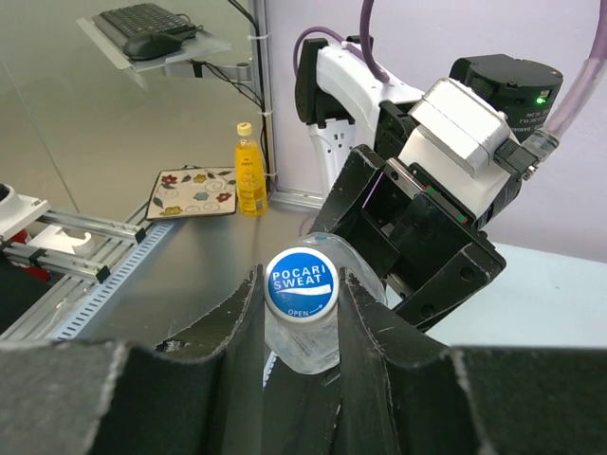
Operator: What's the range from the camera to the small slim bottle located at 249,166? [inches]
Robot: Its depth is about 31.9 inches.
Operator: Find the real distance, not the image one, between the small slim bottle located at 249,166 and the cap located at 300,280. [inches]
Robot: They're about 28.1 inches apart.
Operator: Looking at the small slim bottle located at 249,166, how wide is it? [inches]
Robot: Just about 2.3 inches.
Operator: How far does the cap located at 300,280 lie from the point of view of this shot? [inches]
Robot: Its depth is about 4.9 inches.
